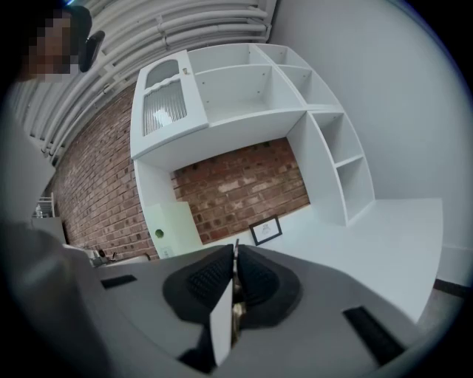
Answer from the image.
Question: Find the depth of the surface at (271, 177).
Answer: ~65 cm

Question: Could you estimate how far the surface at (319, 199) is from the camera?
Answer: ~49 cm

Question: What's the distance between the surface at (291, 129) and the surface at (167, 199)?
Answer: ~71 cm

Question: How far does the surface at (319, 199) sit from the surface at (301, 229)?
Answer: ~18 cm

